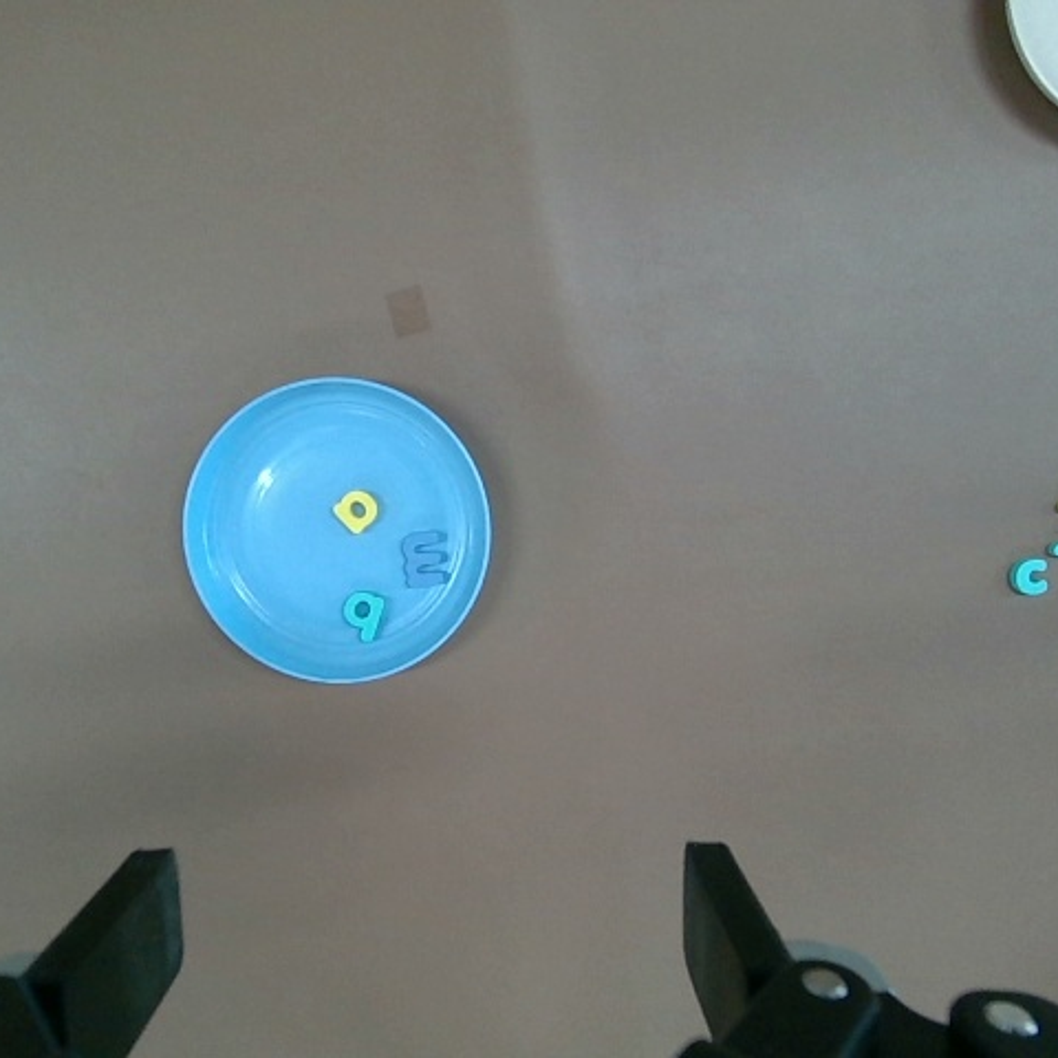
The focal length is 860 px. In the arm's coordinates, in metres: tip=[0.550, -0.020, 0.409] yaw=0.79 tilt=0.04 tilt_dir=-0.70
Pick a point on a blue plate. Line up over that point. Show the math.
Blue plate: at (338, 527)
Spot straight below the gripper: (473, 557)
Error right in the picture ≈ -0.089 m
Error up in the picture ≈ 0.020 m
Picture right, in the arm's axes = (cos(yaw), sin(yaw)) = (cos(0.79), sin(0.79)) = (0.704, 0.710)
Picture up, in the arm's axes = (-sin(yaw), cos(yaw)) = (-0.710, 0.704)
Move = error right × picture right + error up × picture up = -0.089 × (0.704, 0.710) + 0.020 × (-0.710, 0.704) = (-0.077, -0.049) m
Goal = tip + move = (0.550, -0.020) + (-0.077, -0.049) = (0.473, -0.069) m
Length of the move = √((-0.077)² + (-0.049)²) = 0.091 m
Lined up before the move (within 0.02 m)? 0.091 ≥ 0.02, so no
